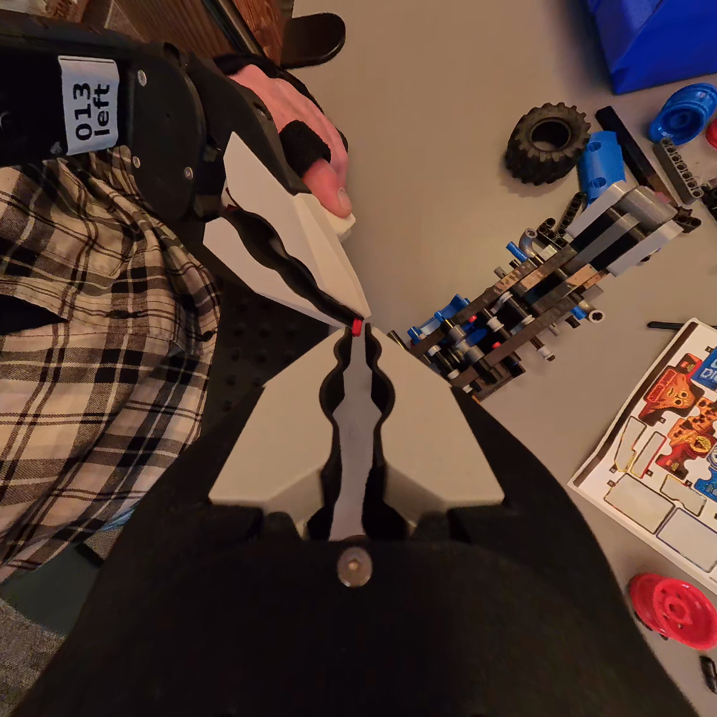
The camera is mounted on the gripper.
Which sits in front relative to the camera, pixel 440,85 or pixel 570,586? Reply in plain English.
Pixel 570,586, it seems.
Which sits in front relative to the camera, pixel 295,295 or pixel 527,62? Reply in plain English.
Pixel 295,295, it seems.
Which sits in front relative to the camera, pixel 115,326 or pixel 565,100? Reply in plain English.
Pixel 115,326, it seems.
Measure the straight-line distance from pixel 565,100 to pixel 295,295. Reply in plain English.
~30.0cm
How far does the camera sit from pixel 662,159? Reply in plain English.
About 23.1cm from the camera.
